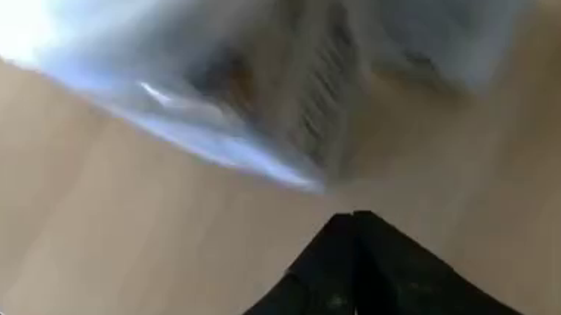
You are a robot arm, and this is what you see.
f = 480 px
When you look at this picture and think about how far things are from the camera, which would you say is nearer, the spot at (304,302) or the spot at (34,93)? Tell me briefly.
the spot at (304,302)
In three-dimensional space, how far apart are the spot at (108,190) and the spot at (25,177)? Answer in a sentence.
I get 3.8 cm.
Tell me the distance from the camera to the spot at (545,167). Answer in a sentence.
That's 17.6 cm.
the depth at the spot at (370,134)? Tell me briefly.
Close to 19.5 cm.
From the spot at (486,270), how far is the spot at (370,134)? Answer in a sentence.
The distance is about 6.8 cm.
What distance separates the spot at (25,177) from the camera? Answer in a sentence.
It's about 18.7 cm away.
What distance is there between the spot at (304,302) and the spot at (545,167)? Tell me briefly.
About 14.9 cm apart.
